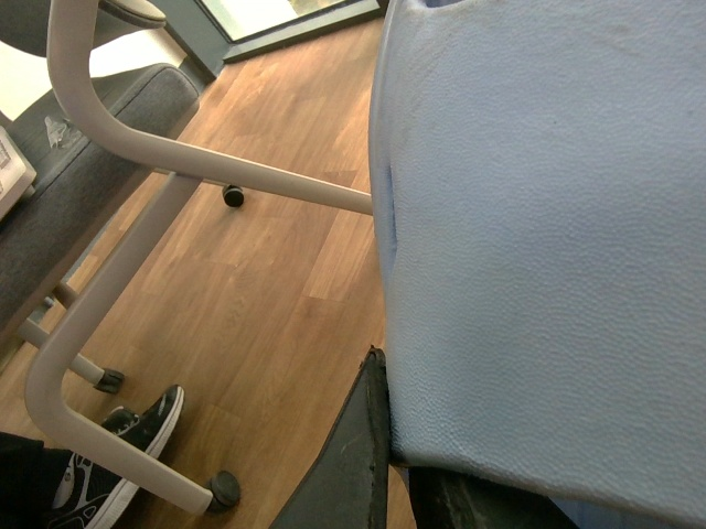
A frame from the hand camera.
Q: Checking: how far is the surface at (488, 456) from my camera right now? Tell me briefly.
A: Somewhere near 6.1 cm.
Q: depth of the surface at (218, 411)
Tell me briefly.
A: 79.1 cm or so.
Q: Say the depth of the surface at (448, 449). Tell me briefly.
A: It's roughly 6.4 cm from the lens.
Q: Report the depth value at the surface at (480, 227). Tell me briefly.
A: It's about 6.5 cm away.
Q: Based on this photo, what's the distance between the surface at (528, 54) and the surface at (480, 227)? Tell me briefly.
A: approx 2.7 cm
